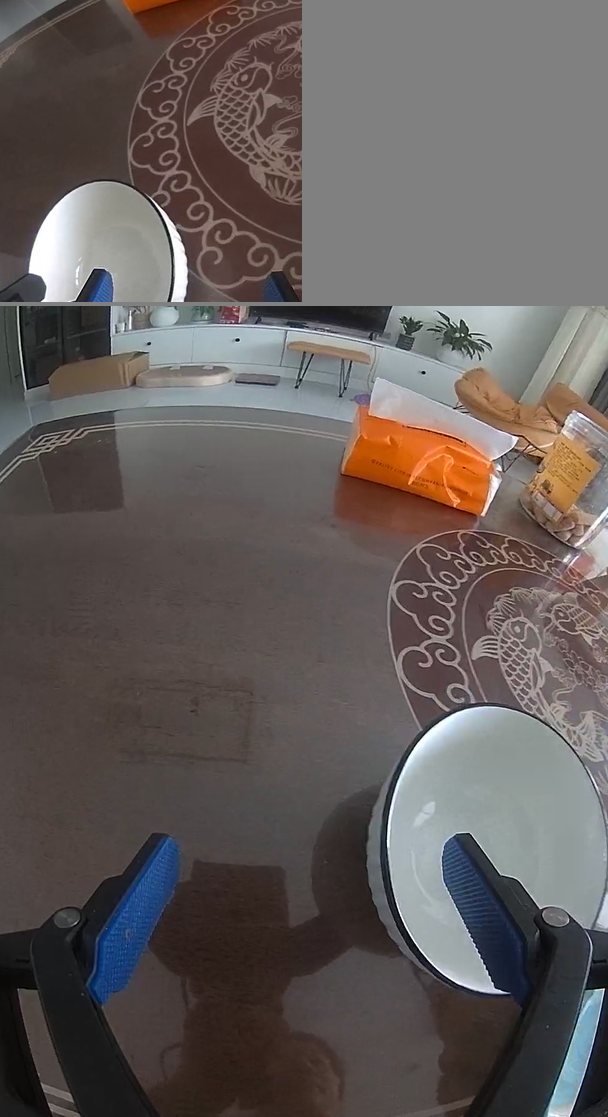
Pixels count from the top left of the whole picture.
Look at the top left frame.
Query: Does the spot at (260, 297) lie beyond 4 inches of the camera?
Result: yes
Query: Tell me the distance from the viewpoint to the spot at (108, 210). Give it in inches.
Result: 7.5 inches
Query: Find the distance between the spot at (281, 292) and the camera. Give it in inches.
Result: 3.6 inches
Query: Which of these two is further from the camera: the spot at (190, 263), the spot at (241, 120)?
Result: the spot at (241, 120)
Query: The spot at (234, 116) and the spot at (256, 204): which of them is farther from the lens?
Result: the spot at (234, 116)
